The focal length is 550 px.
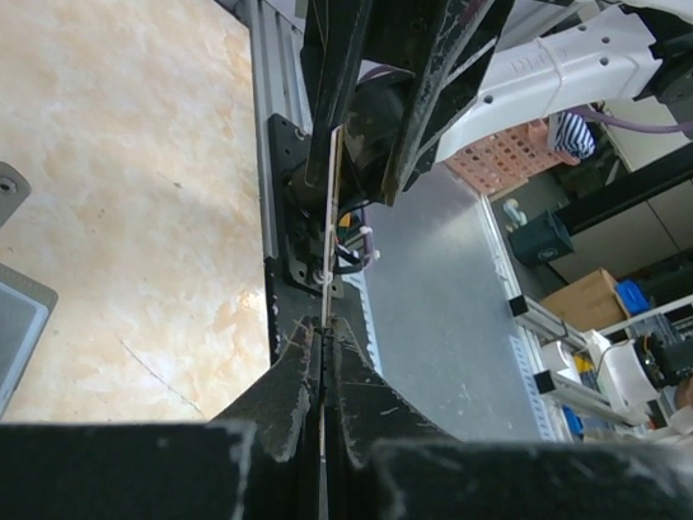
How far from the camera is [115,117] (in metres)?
0.39

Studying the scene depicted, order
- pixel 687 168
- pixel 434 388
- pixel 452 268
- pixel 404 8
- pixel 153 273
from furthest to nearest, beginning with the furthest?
pixel 687 168 > pixel 452 268 > pixel 434 388 > pixel 153 273 > pixel 404 8

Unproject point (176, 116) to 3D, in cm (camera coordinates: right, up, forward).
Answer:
(-14.0, 11.7, 44.2)

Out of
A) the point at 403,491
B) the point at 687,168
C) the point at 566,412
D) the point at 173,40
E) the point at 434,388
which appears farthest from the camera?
the point at 687,168

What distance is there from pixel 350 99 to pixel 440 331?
0.51m

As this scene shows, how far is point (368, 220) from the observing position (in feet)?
2.03

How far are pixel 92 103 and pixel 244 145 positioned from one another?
154 millimetres

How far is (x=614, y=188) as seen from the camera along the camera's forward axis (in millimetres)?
3993

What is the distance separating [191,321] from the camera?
35.8cm

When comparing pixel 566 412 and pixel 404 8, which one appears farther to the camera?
pixel 566 412

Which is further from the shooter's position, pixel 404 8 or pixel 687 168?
pixel 687 168

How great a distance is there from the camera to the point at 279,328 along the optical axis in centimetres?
42.0

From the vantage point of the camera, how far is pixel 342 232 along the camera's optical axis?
0.55m

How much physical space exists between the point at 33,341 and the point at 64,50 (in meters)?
0.23

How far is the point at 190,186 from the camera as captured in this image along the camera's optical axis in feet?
1.37

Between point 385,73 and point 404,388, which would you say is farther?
point 404,388

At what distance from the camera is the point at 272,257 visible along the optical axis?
0.46 metres

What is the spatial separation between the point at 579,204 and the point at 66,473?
4464mm

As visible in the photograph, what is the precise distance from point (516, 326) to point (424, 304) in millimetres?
291

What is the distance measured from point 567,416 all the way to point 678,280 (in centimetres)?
353.8

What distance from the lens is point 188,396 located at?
330 millimetres

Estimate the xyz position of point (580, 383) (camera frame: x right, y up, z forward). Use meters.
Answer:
(0.412, -0.218, 0.984)

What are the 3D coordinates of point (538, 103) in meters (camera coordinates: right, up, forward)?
(0.156, 0.128, 0.453)
